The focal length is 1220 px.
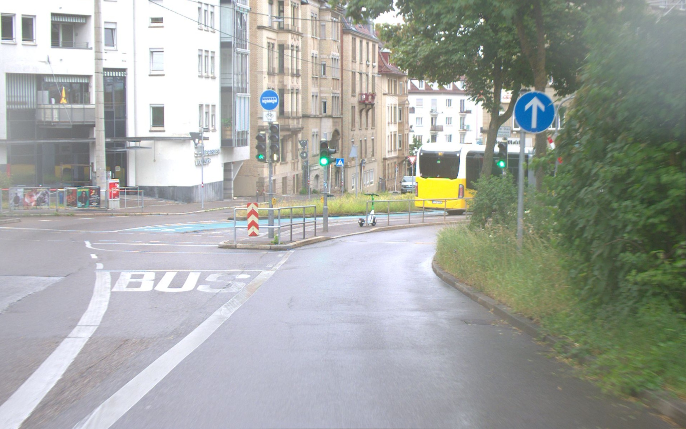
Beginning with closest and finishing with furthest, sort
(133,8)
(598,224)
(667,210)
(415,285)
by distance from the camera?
1. (667,210)
2. (598,224)
3. (415,285)
4. (133,8)

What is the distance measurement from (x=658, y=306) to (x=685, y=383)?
2.52 meters

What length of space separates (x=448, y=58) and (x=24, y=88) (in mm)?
42406

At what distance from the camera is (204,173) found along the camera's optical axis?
7163 centimetres

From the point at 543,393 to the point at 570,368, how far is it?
1.41 meters

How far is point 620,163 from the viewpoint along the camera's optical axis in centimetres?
1170

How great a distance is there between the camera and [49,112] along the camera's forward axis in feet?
219

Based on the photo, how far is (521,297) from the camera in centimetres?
1556

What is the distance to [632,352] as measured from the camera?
1012cm

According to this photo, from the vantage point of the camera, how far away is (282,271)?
75.6 ft

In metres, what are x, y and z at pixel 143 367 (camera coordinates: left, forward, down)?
(1.74, 10.78, 1.37)

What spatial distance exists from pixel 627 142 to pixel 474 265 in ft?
27.2

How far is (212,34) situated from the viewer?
239 ft

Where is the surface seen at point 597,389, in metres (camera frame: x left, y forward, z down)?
(-1.99, 9.51, 1.38)

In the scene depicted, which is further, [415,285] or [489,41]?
[489,41]

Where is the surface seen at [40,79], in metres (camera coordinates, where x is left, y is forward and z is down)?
(16.22, 66.20, -6.98)

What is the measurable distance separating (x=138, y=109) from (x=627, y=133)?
6048cm

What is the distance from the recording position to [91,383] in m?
9.93

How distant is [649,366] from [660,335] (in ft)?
3.24

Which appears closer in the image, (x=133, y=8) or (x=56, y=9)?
(x=56, y=9)

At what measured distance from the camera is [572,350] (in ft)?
37.9

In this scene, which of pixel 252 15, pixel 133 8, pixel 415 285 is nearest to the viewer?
pixel 415 285

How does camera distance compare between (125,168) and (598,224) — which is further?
(125,168)
